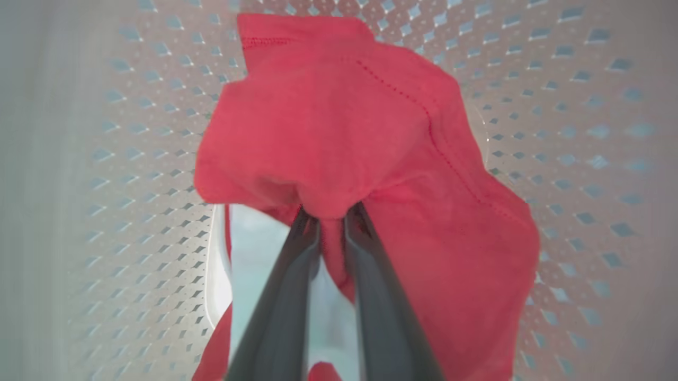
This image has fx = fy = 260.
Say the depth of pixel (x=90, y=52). 0.10 meters
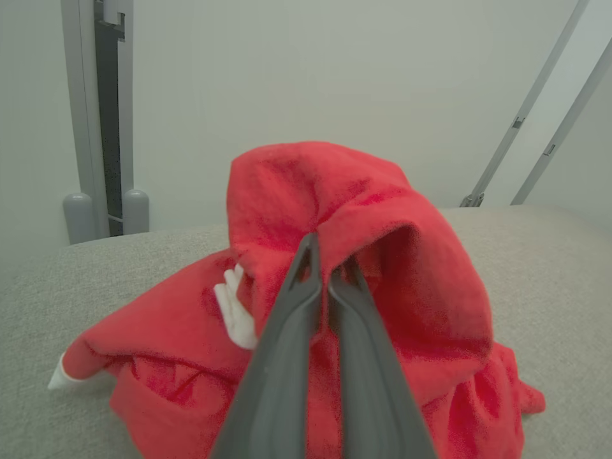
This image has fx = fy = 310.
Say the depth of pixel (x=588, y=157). 0.83 meters
